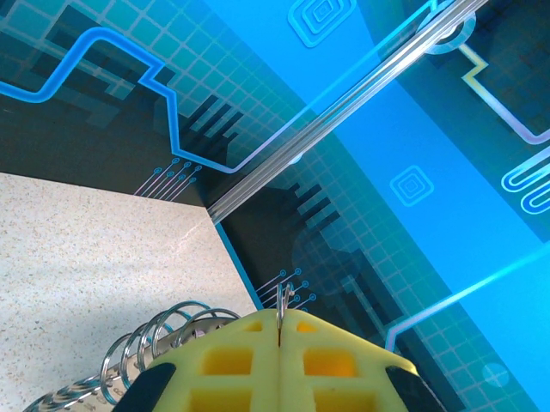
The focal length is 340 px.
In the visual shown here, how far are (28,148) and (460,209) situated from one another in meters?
0.798

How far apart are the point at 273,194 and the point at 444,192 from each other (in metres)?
0.421

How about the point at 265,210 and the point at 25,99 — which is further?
the point at 265,210

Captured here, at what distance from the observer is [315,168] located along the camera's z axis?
34.09 inches

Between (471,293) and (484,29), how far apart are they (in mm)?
560

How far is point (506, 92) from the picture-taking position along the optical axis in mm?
679

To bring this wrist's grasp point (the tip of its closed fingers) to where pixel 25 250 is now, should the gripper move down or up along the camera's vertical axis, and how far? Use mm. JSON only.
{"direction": "down", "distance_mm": 30}

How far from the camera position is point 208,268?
0.789 meters

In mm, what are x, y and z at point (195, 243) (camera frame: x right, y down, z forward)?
(-193, 92, 813)

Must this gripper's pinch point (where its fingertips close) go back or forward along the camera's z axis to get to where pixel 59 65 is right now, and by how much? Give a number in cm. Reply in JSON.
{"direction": "forward", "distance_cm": 34.3}

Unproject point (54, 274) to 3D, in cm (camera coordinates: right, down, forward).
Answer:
(-32.3, 10.1, 48.6)

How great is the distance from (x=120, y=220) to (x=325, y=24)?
540mm

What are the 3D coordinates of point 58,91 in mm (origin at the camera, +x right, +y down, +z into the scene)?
(-303, -160, 463)

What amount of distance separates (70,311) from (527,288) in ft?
2.587

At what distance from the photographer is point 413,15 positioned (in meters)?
0.701

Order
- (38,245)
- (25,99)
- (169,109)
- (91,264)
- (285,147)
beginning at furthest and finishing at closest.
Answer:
1. (285,147)
2. (169,109)
3. (91,264)
4. (38,245)
5. (25,99)

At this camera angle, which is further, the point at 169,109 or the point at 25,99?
the point at 169,109

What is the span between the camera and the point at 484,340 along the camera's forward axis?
2.147 ft

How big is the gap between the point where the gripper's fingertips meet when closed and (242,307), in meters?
0.741

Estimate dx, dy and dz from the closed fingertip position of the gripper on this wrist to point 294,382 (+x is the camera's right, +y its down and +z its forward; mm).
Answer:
(2, -3, -35)

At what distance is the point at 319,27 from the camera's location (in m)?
0.605

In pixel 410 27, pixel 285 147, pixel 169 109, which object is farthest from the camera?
pixel 285 147

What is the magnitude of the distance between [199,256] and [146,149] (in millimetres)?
281

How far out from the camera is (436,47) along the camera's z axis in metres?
0.754

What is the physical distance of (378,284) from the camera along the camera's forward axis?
30.02 inches

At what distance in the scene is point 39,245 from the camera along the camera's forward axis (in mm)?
495

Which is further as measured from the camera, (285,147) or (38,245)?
(285,147)
